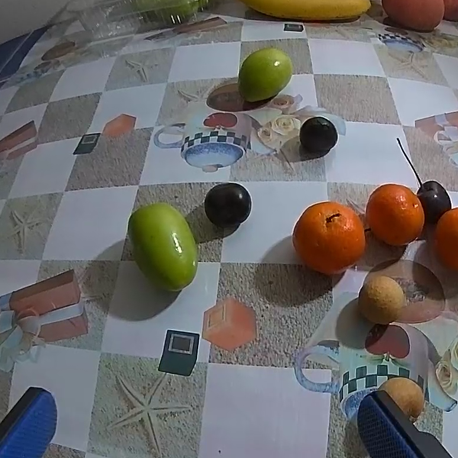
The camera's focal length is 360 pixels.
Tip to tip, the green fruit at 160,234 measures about 0.05 metres.
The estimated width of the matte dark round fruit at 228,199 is 0.03 metres.
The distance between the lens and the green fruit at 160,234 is 0.20 metres.
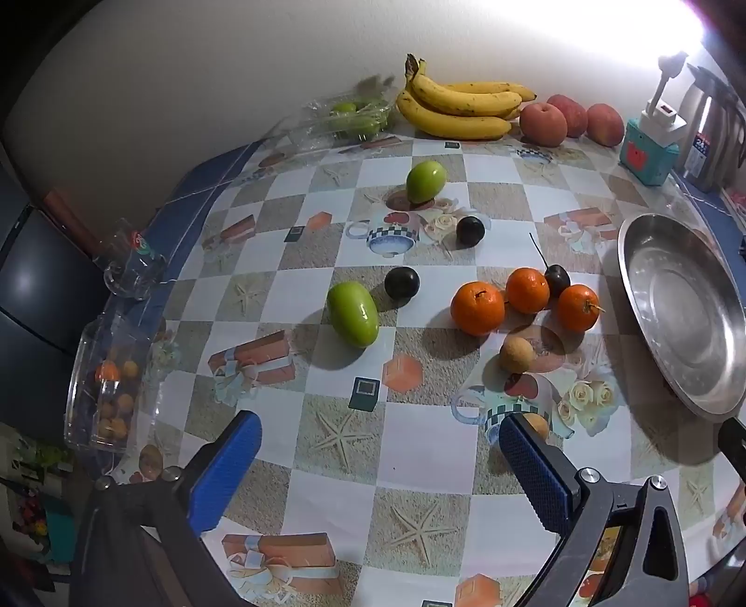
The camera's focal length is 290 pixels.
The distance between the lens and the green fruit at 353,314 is 0.21 metres.
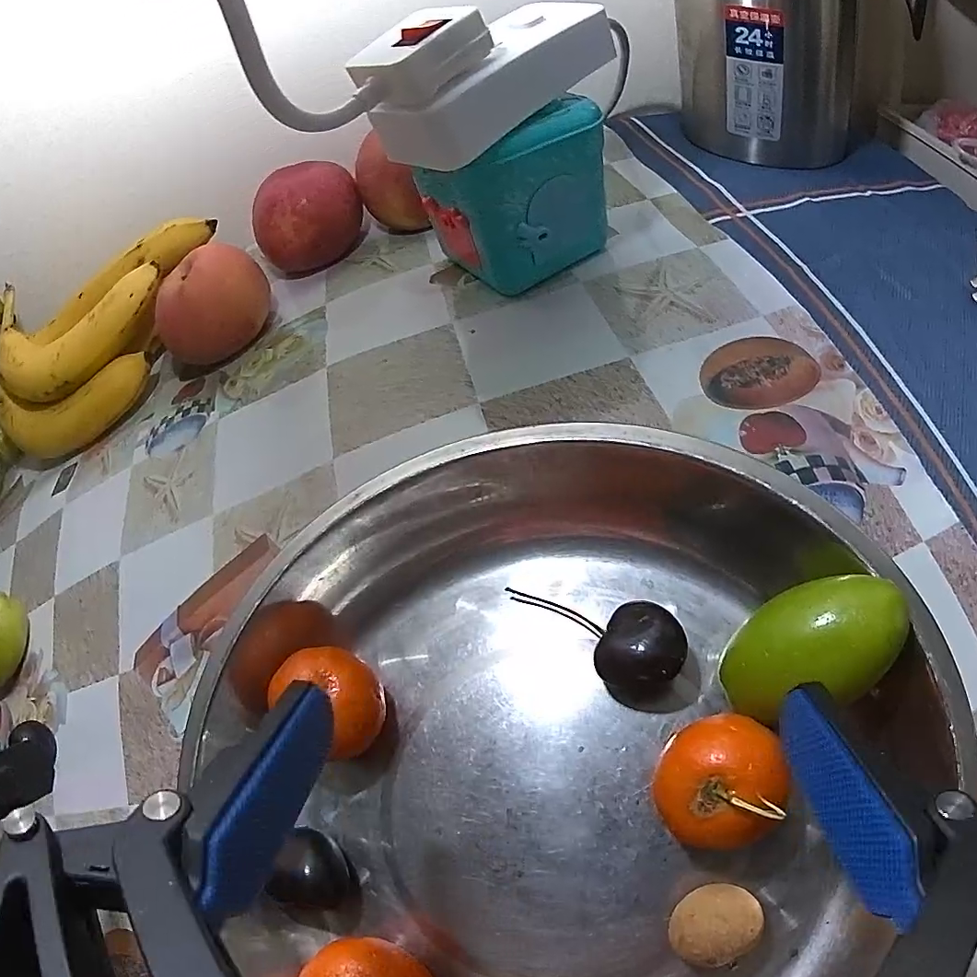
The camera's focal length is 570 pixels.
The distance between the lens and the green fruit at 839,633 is 0.13 metres.
